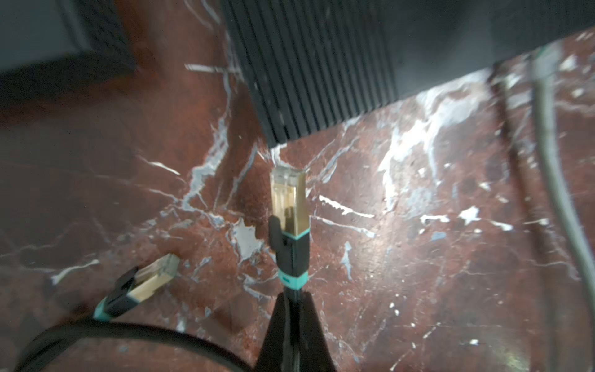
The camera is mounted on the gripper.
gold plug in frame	Y.
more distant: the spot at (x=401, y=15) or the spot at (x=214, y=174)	The spot at (x=214, y=174).
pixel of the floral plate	No floral plate visible.
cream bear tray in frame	N.
